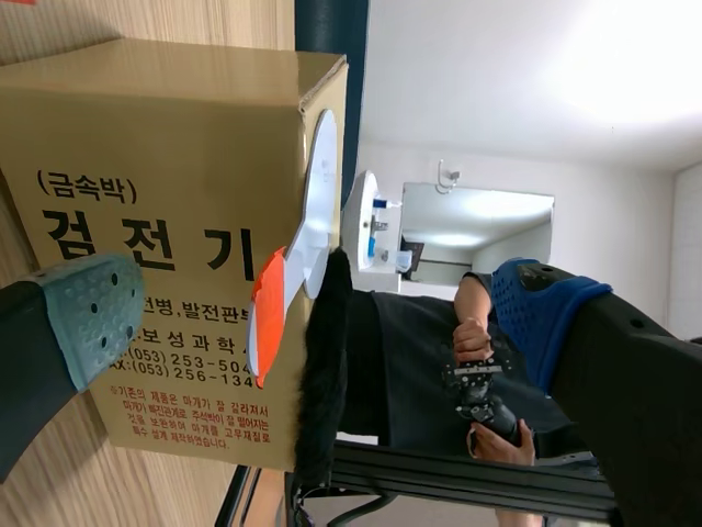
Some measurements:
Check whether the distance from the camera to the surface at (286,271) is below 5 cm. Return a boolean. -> False
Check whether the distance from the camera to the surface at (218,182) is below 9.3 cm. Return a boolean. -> False
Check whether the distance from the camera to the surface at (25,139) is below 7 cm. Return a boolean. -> False
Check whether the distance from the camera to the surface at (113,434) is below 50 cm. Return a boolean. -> True
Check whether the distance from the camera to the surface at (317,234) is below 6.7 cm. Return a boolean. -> False
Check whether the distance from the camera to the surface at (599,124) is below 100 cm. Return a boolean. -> False
